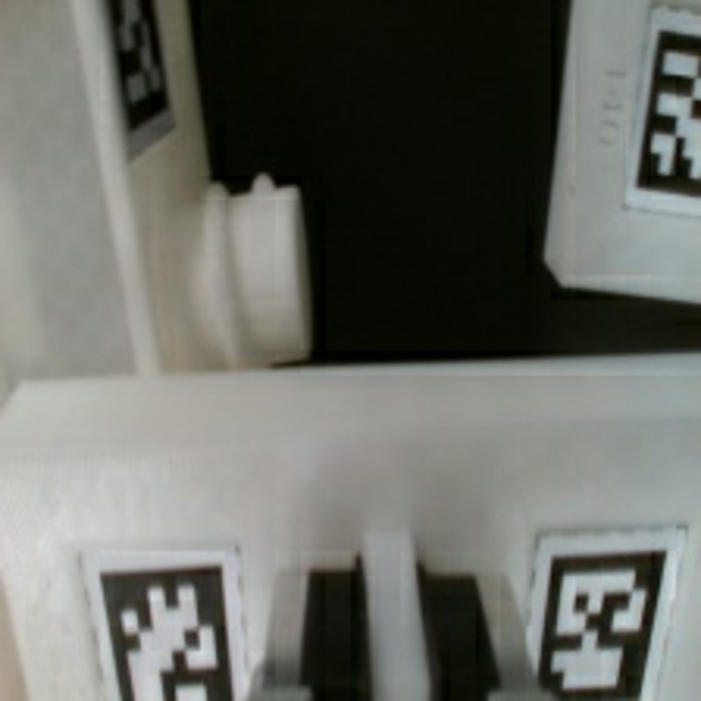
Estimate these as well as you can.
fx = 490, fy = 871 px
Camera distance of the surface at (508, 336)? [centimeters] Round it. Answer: about 14 cm
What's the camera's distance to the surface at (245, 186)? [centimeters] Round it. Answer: about 13 cm
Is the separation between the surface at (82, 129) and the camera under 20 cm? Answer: yes
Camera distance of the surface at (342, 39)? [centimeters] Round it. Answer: about 12 cm
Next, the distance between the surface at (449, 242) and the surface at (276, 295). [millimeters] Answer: about 55 mm
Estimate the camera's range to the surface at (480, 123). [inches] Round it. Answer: about 5 in
